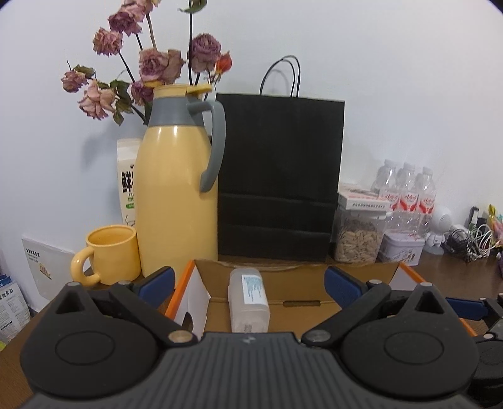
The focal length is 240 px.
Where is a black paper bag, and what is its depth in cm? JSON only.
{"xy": [278, 176], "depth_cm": 44.4}
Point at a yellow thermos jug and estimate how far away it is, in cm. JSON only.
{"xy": [176, 195], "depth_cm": 31.3}
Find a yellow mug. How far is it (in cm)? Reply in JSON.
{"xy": [110, 255], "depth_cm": 31.8}
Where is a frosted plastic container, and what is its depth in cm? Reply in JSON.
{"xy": [248, 300], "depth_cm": 24.2}
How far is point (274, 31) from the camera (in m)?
0.451
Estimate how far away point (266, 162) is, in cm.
44.0
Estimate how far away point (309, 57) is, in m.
0.464
